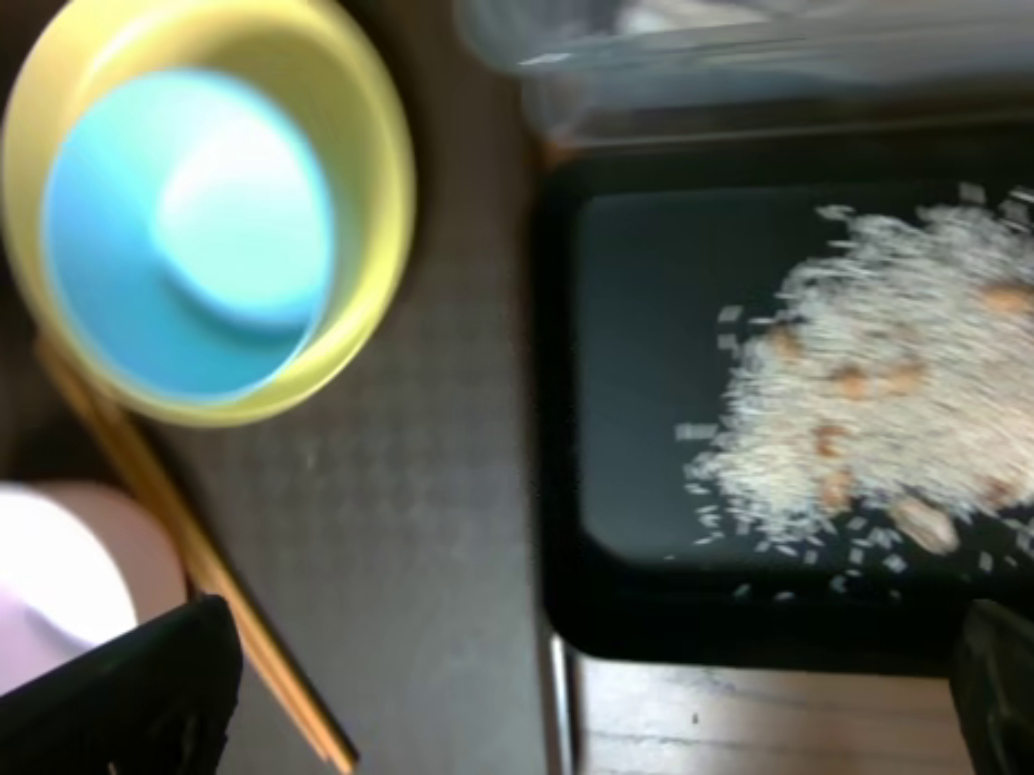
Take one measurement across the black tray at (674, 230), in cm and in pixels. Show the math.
Real span ~ 20.3 cm
Edge pixels: (919, 134), (919, 673)
Span in the image = 673 - 134 = 539 px
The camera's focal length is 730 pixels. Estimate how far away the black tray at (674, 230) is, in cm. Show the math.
Distance = focal length * real span / span in the image = 730 * 20.3 / 539 = 27.5 cm
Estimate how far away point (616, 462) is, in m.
0.30
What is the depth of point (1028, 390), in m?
0.27
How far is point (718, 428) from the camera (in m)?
0.29
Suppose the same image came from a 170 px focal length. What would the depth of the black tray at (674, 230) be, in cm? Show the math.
Distance = focal length * real span / span in the image = 170 * 20.3 / 539 = 6.4 cm
